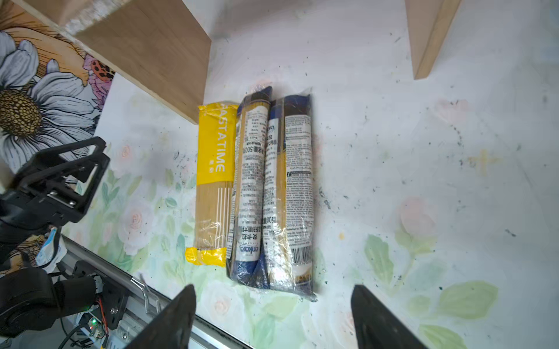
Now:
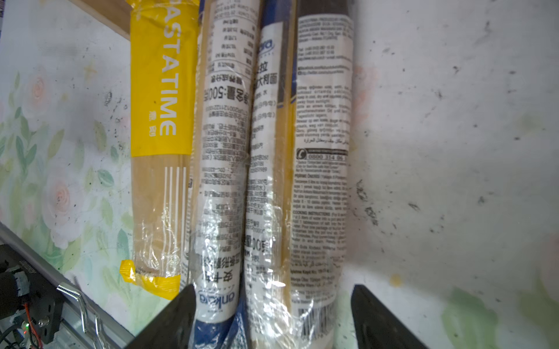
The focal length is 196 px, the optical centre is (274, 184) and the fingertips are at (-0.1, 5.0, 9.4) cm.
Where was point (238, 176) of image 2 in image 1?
[259, 187]
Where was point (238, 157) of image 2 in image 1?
[259, 178]
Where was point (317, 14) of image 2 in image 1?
[293, 115]
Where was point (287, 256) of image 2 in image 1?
[284, 223]
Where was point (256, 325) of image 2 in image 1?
[270, 263]
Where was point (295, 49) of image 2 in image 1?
[284, 129]
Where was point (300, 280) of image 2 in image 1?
[291, 233]
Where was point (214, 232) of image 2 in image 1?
[248, 214]
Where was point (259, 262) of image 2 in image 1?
[270, 228]
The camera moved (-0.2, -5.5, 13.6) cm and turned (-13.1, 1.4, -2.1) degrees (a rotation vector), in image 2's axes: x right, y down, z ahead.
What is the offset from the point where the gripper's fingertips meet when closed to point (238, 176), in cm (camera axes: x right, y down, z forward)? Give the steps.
Same point in image 1: (259, 187)
Lens distortion: small
Without the rotation = (259, 187) rotated by (13.1, -1.4, 2.1) degrees = (254, 141)
Disparity in y = 141 - 176 = -35 px
Pixels from centre = 141 - 184 = -43 px
Depth = (focal length * move down - pixels from centre * move ahead) / disparity = (196 * (-5.5) - (-43) * 13.6) / (-35) = (-1078 - (-584.8)) / (-35) = -493.2 / (-35) = 14.1 cm
Right of the camera = (x - centre x) * depth / focal length = (238 - 274) * 14.1 / 196 = -2.6 cm
Down from the camera = (y - centre y) * depth / focal length = (176 - 184) * 14.1 / 196 = -0.6 cm
Offset = (right, down, depth) - fingertips = (-2.6, -0.6, 14.1) - (-0.1, 5.0, 9.4) = (-2.5, -5.6, 4.7) cm
Would closing now pinch that exact spot? no
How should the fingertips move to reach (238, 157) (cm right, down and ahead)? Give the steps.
Same point in image 1: (259, 178)
Lens distortion: small
Without the rotation = (259, 178) rotated by (13.1, -1.4, 2.1) degrees = (255, 131)
Disparity in y = 131 - 157 = -26 px
Pixels from centre = 131 - 184 = -53 px
Depth = (focal length * move down - pixels from centre * move ahead) / disparity = (196 * (-5.5) - (-53) * 13.6) / (-26) = (-1078 - (-720.8)) / (-26) = -357.2 / (-26) = 13.7 cm
Right of the camera = (x - centre x) * depth / focal length = (238 - 274) * 13.7 / 196 = -2.5 cm
Down from the camera = (y - centre y) * depth / focal length = (157 - 184) * 13.7 / 196 = -1.9 cm
Offset = (right, down, depth) - fingertips = (-2.5, -1.9, 13.7) - (-0.1, 5.0, 9.4) = (-2.4, -6.9, 4.3) cm
Would closing now pinch that exact spot? no
